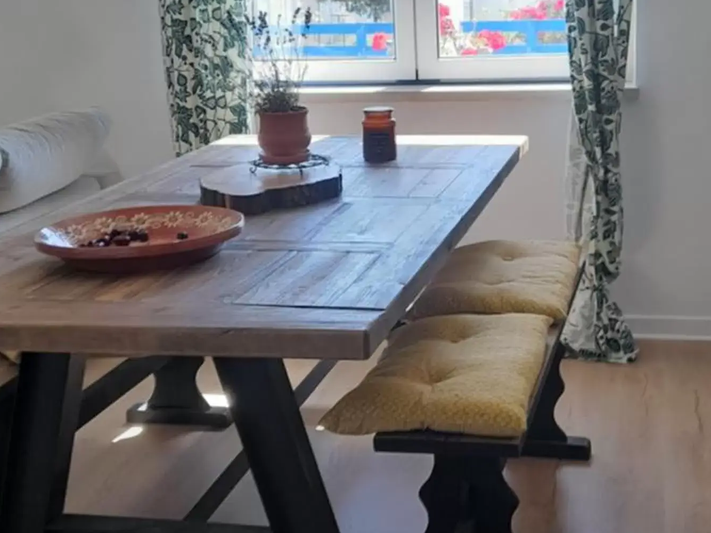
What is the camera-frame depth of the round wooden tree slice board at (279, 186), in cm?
264.1
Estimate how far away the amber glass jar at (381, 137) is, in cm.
309.4
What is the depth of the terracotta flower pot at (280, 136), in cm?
288.7
